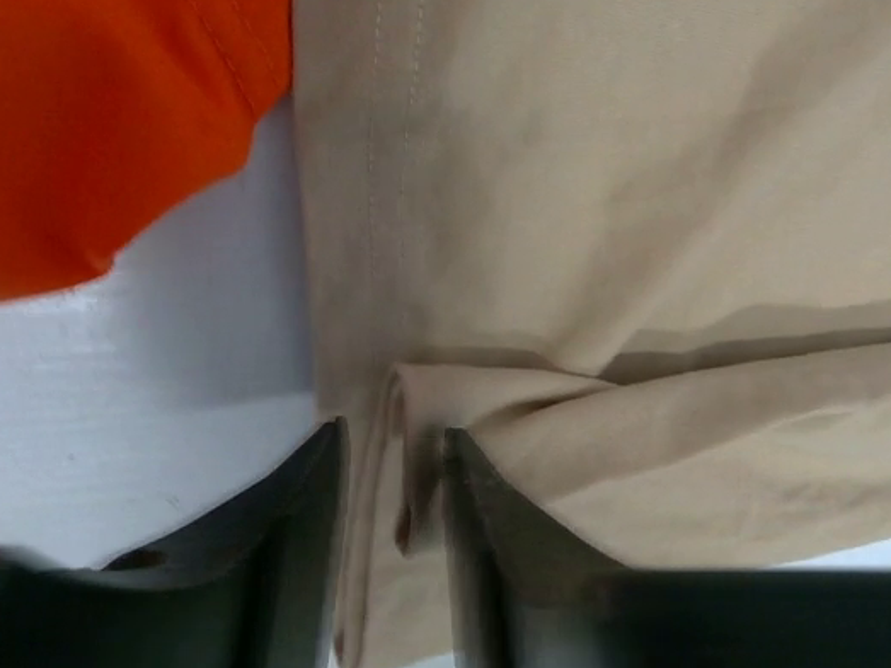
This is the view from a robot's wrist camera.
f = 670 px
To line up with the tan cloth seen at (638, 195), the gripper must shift right.
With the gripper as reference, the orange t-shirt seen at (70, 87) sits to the left.
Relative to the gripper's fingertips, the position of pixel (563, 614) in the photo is lower.
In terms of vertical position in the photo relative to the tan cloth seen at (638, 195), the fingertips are further down.
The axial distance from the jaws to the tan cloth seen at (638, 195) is 5.1 cm.
